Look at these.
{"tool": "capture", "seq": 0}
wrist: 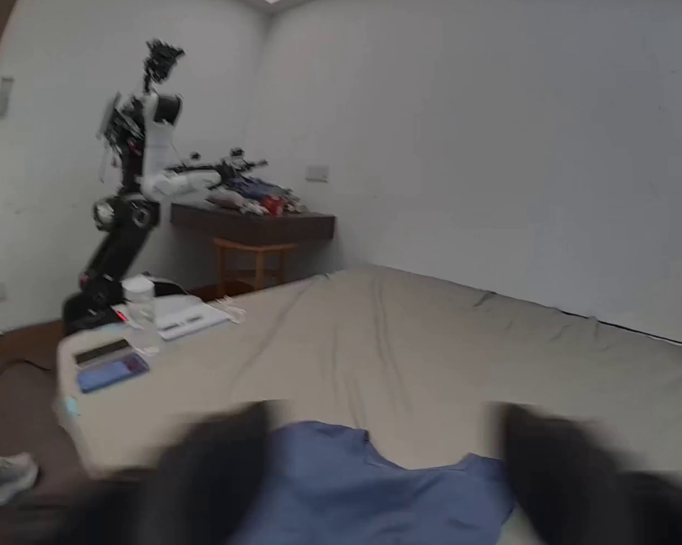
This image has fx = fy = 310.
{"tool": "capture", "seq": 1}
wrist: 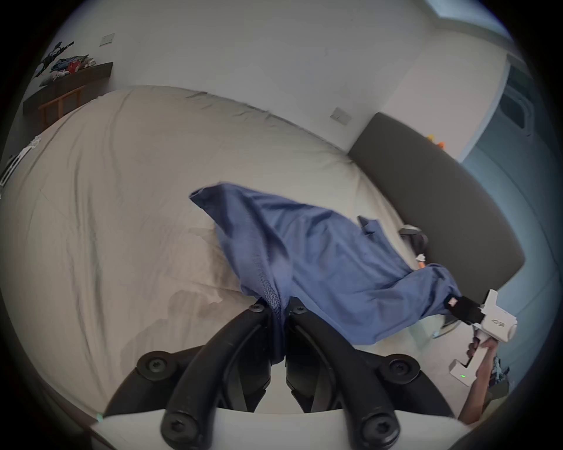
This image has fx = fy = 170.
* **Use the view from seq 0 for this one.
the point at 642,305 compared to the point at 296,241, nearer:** The point at 642,305.
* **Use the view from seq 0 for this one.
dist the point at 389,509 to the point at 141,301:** 60.2 centimeters.
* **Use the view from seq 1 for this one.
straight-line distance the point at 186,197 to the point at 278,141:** 55.5 centimeters.
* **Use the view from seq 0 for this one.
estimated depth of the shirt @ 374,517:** 31.5 centimeters.
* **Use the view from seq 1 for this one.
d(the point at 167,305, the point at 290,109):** 136.1 centimeters.
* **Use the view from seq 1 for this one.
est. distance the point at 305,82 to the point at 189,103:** 81.6 centimeters.
